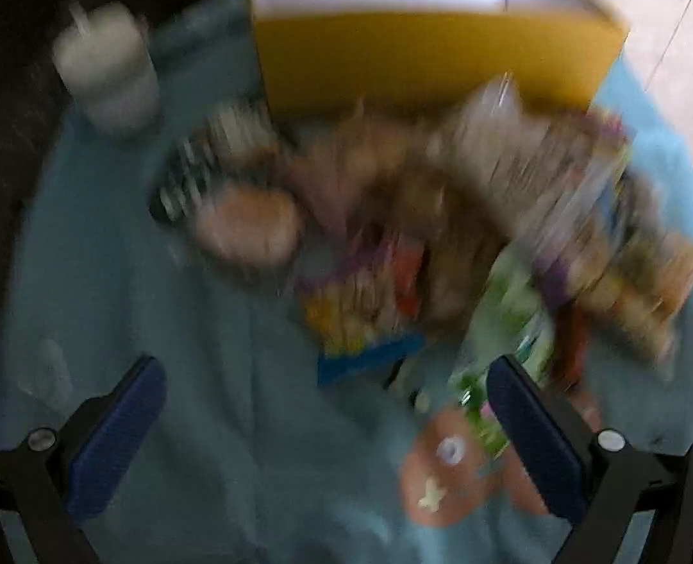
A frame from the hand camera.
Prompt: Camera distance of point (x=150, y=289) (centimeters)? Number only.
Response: 27.7

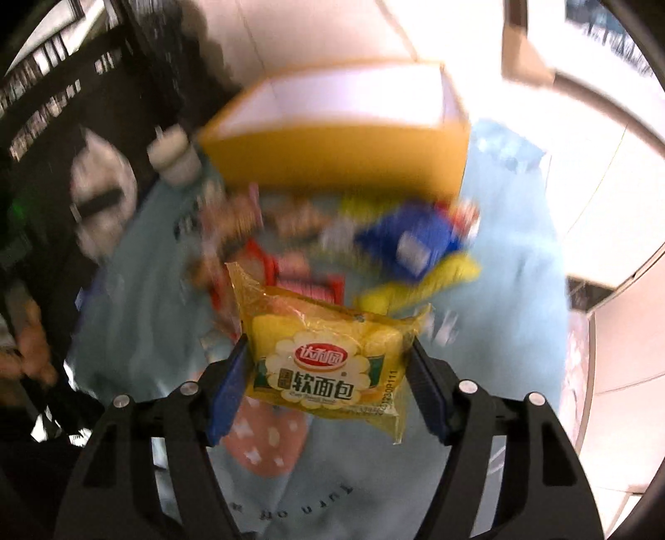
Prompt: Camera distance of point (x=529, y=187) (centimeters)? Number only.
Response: 28.5

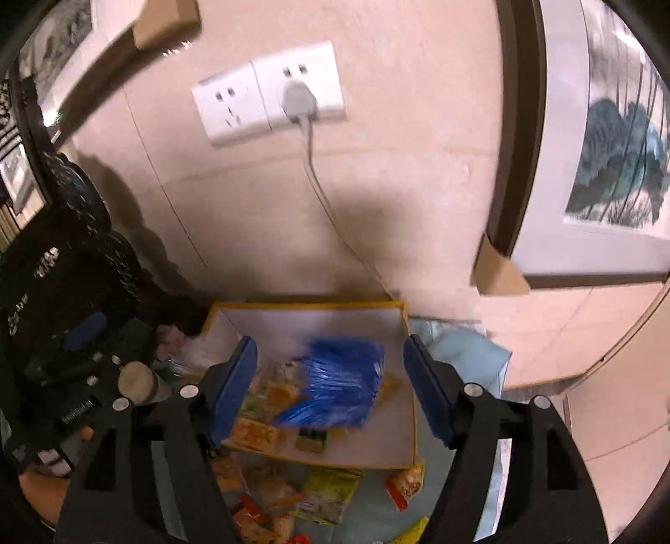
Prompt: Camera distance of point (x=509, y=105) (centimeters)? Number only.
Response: 18.2

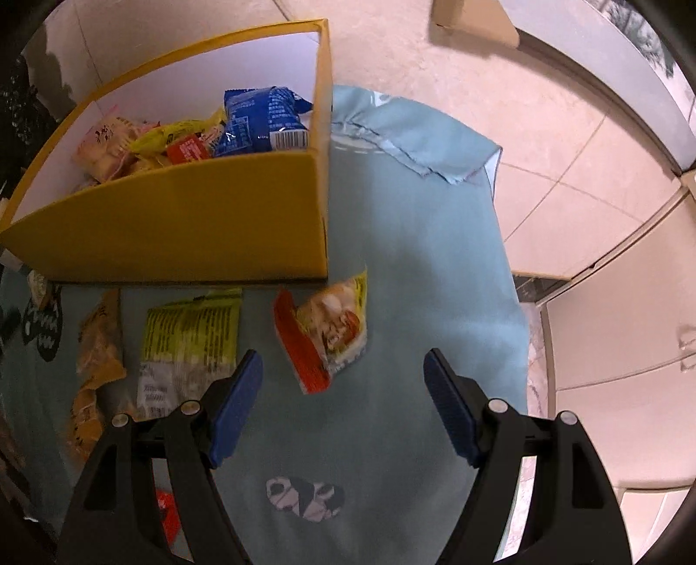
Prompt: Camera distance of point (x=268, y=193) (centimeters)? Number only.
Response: 9.7

